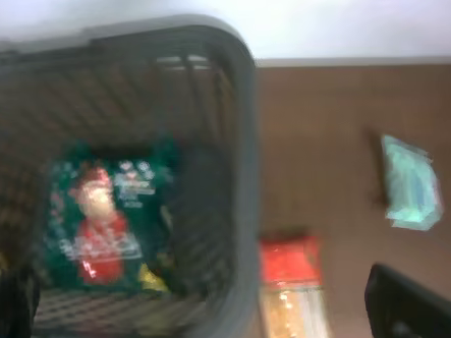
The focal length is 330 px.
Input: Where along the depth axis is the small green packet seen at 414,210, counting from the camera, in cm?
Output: 45 cm.
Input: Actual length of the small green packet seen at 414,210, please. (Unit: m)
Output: 0.12 m.
